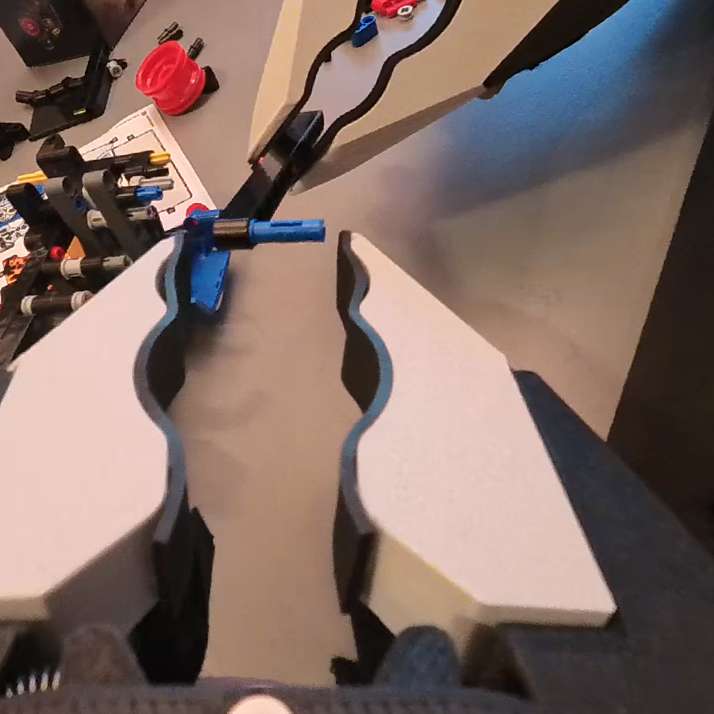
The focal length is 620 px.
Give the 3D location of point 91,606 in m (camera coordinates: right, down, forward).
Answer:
(-0.029, 0.026, 0.065)

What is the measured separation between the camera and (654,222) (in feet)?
0.712

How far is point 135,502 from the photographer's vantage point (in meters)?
0.071

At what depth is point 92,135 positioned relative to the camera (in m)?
0.315

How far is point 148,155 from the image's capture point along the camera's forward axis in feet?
0.735

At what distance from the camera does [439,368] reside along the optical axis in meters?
0.097

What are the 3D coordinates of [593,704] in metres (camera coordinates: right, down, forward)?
(0.020, 0.030, 0.061)

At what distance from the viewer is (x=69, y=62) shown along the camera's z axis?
363mm

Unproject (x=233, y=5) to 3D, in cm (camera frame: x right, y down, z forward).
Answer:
(-7.7, -21.3, 35.2)

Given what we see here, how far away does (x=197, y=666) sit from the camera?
0.565 feet

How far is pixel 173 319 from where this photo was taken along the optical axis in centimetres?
10.0

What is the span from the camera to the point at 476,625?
0.067 meters
